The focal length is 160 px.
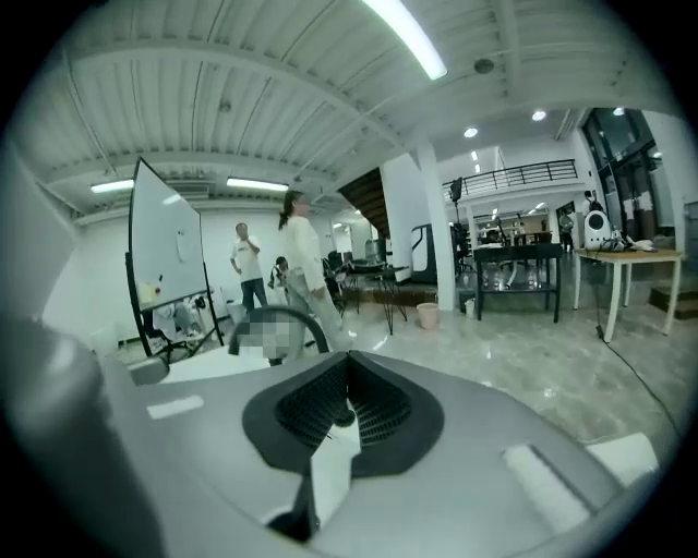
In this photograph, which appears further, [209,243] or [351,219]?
[351,219]

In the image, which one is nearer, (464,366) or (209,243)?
(464,366)

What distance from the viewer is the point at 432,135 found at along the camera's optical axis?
1872 mm

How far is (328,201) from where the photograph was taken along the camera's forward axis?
4298mm

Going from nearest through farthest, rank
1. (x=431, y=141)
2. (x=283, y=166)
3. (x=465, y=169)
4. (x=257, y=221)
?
(x=431, y=141)
(x=283, y=166)
(x=257, y=221)
(x=465, y=169)

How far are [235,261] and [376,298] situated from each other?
2.687 metres

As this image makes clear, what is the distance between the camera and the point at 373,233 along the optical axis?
521.0 centimetres

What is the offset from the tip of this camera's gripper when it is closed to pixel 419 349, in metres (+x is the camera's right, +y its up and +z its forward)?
(0.675, -0.683, 1.335)

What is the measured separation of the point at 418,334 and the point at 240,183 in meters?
3.521

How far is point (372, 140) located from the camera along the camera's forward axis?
2.286m

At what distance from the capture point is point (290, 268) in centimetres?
125.2

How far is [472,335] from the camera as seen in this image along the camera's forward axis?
1.416 m

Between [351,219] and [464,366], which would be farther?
[351,219]

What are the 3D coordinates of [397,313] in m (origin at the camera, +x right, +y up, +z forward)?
(0.726, -0.615, 2.435)

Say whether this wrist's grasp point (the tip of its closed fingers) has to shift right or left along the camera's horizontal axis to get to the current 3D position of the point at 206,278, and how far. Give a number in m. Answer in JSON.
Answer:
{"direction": "left", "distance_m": 1.652}

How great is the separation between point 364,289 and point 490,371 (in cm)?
253.3

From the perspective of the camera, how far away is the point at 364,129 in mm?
2013

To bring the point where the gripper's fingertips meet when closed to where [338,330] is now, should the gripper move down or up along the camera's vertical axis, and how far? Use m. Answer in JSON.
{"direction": "down", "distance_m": 0.410}

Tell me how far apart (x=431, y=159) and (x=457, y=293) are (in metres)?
2.014

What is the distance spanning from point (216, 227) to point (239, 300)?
1741mm

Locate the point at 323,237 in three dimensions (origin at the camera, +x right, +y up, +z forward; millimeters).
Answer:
(-810, 1096, 4857)

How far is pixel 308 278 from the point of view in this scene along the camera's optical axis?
1.131m

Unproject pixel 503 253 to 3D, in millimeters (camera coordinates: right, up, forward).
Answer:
(1638, 213, 1381)

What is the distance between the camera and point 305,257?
1.131 metres

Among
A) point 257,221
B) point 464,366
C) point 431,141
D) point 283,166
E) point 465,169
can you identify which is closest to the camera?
point 464,366

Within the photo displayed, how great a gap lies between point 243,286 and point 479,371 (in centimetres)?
314.3

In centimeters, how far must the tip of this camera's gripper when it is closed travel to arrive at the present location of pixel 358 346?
176.0
